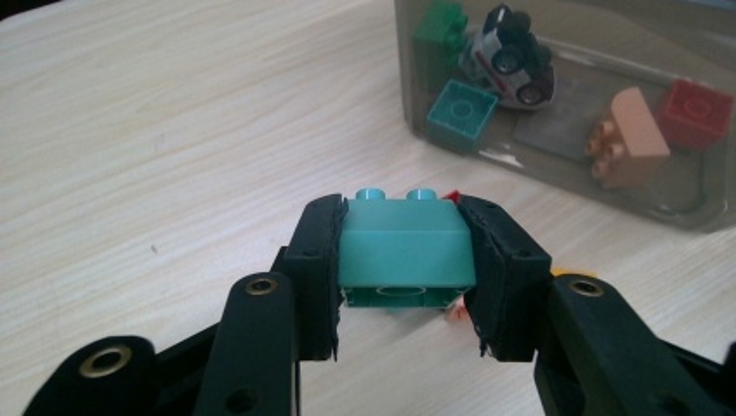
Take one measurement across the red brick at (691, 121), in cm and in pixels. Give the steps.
True span ~ 3.8 cm
Opposite edges: (682, 148), (704, 86)
Span in the image = sqrt((704 - 682)**2 + (148 - 86)**2) = 66 px
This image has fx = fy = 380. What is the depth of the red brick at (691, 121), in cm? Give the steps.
Distance from the camera = focal length * true span / span in the image = 380 * 3.8 / 66 = 21.9 cm
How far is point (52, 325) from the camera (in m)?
0.20
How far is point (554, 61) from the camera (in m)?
0.28
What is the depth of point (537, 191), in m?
0.23
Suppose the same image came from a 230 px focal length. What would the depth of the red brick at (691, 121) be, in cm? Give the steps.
Distance from the camera = focal length * true span / span in the image = 230 * 3.8 / 66 = 13.2 cm
